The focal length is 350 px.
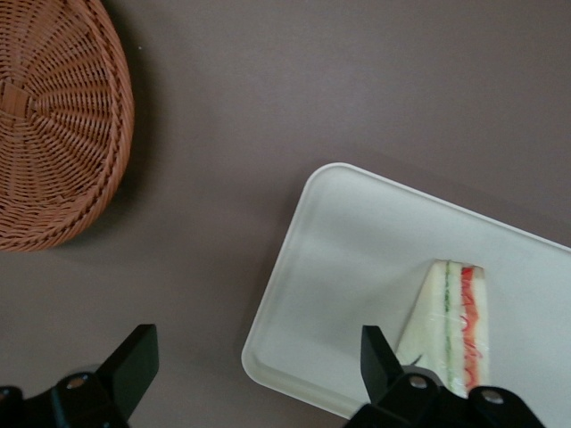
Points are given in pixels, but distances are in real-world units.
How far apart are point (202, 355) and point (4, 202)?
276 mm

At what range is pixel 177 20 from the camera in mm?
324

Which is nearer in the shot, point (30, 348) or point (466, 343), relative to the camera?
point (466, 343)

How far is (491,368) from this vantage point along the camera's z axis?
36.1cm

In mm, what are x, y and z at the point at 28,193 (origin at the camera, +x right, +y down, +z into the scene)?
(-283, -28, 375)

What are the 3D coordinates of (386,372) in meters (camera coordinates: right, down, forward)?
(0.032, 0.050, 0.113)

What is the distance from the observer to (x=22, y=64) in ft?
1.117

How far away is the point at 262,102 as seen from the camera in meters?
0.332

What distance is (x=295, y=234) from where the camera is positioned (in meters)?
0.356

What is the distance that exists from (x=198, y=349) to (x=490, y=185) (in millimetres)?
357

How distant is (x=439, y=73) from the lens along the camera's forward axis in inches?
12.06

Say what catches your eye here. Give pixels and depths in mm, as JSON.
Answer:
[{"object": "basket", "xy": [53, 125], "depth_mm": 350}, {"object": "sandwich", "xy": [451, 321], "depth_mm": 306}, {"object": "tray", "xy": [358, 259], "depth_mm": 354}]

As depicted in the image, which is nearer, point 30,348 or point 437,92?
point 437,92

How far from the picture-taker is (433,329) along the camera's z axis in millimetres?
307

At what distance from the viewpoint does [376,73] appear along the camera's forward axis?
313 millimetres

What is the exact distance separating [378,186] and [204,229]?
0.605 feet

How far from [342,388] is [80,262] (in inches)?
13.09
